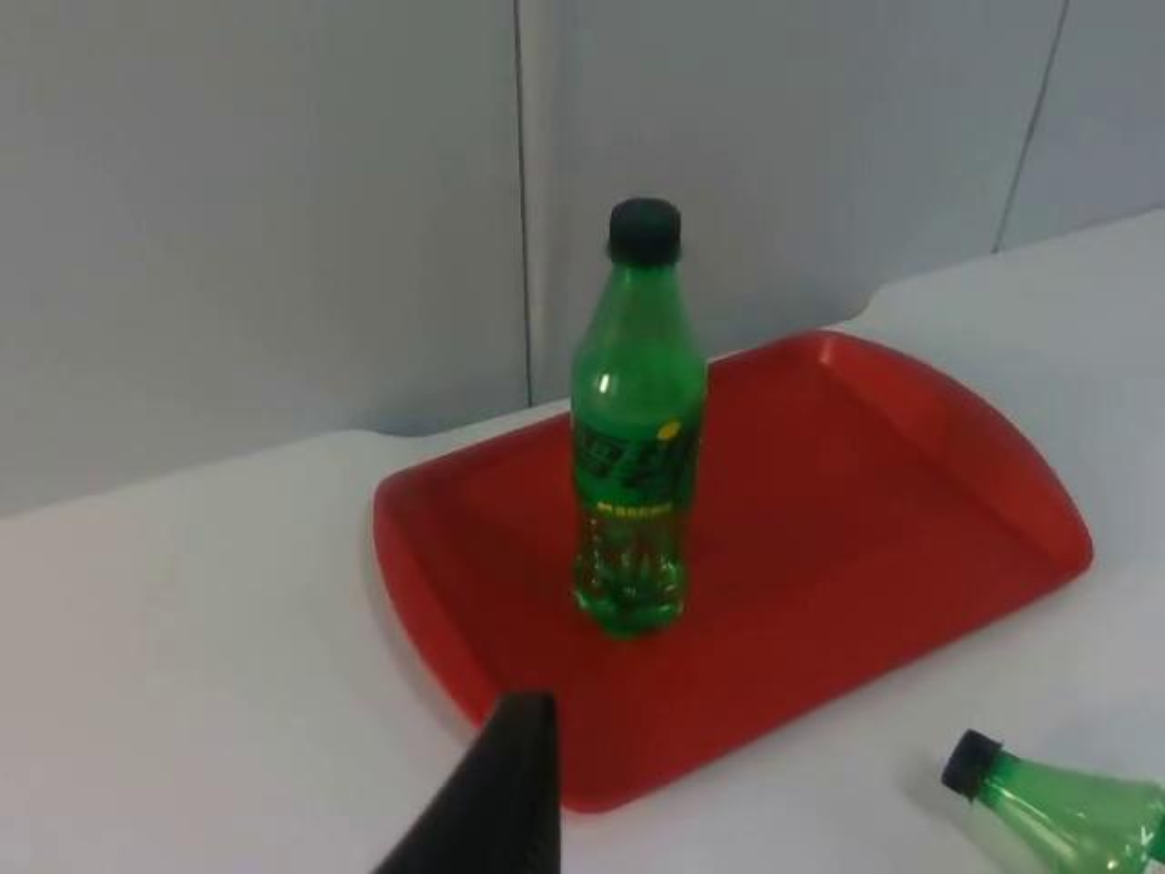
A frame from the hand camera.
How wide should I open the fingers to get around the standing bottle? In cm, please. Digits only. 5.8
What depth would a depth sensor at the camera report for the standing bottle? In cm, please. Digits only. 49.7
